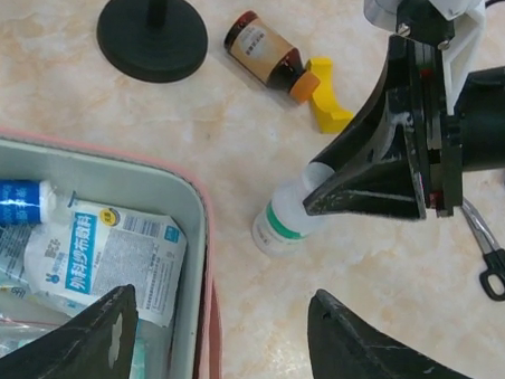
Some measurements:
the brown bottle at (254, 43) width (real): 43 millimeters.
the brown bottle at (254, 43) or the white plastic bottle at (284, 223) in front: The white plastic bottle.
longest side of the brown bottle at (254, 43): 99 millimeters.
